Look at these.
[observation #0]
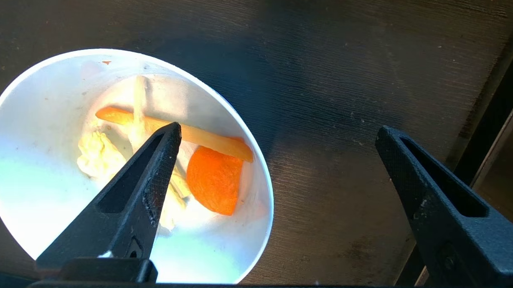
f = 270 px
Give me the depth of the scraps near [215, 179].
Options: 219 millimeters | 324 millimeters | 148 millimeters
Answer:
148 millimeters
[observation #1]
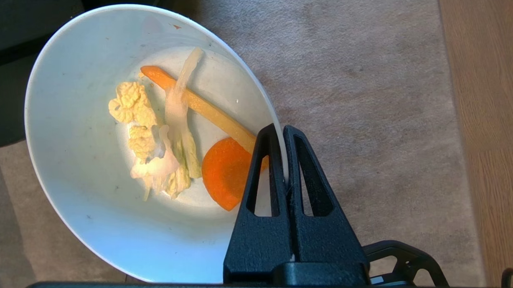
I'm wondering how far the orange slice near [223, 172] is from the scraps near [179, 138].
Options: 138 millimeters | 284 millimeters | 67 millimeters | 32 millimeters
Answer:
32 millimeters
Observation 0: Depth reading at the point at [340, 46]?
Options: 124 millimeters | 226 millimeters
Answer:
124 millimeters
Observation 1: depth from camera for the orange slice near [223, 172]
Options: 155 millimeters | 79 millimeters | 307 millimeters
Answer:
155 millimeters
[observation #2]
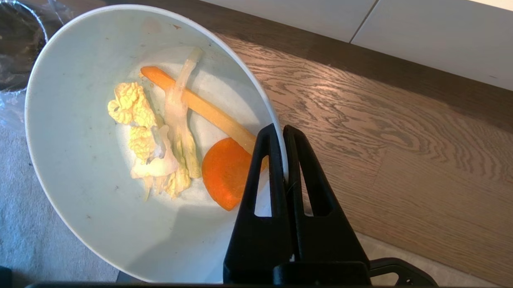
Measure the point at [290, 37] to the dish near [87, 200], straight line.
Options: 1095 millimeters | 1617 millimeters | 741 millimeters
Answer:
741 millimeters
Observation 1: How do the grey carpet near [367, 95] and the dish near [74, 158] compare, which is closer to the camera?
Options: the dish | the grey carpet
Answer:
the dish
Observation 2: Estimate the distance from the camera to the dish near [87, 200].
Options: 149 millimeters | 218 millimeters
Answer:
149 millimeters
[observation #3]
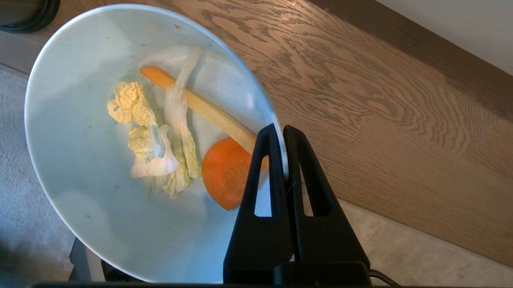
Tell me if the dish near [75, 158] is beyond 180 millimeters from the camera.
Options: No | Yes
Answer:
No
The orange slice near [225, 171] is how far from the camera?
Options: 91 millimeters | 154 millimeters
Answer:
154 millimeters
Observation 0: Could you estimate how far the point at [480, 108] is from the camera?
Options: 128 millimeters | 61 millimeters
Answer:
128 millimeters
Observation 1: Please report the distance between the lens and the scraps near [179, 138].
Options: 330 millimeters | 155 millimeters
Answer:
155 millimeters
